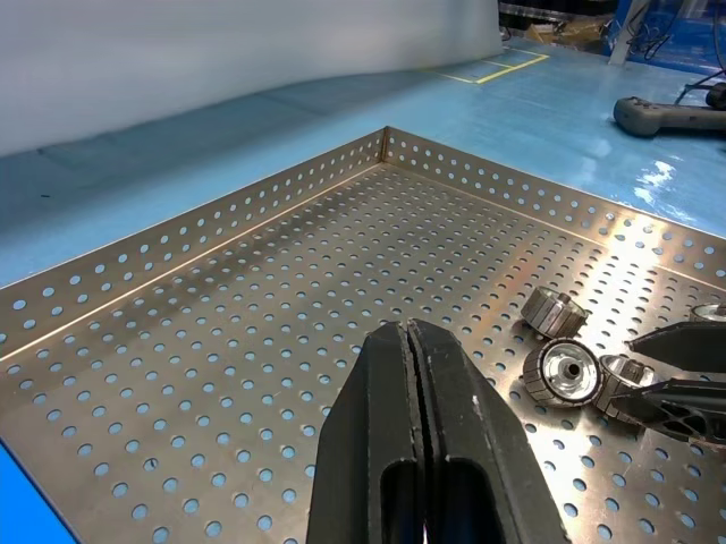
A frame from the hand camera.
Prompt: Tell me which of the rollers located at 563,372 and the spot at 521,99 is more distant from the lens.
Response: The spot at 521,99.

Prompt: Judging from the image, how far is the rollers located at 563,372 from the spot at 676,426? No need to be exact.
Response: 6 cm.

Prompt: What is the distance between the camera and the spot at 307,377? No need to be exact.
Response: 25 cm.

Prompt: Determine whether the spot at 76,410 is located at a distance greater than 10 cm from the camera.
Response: Yes.

